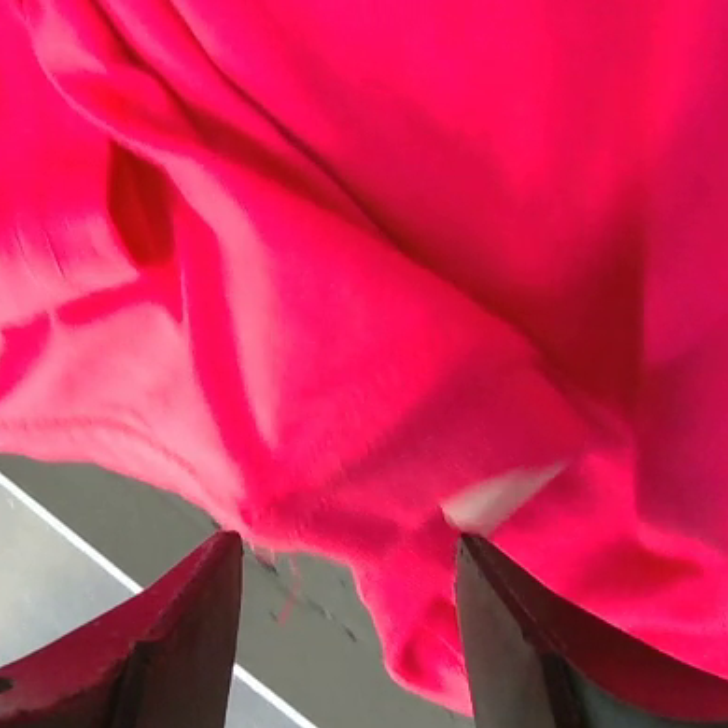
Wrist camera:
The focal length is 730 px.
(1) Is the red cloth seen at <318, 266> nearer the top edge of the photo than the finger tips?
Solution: yes
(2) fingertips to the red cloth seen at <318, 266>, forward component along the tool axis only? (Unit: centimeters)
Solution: 1.9
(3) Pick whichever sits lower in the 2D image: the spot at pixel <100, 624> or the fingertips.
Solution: the spot at pixel <100, 624>
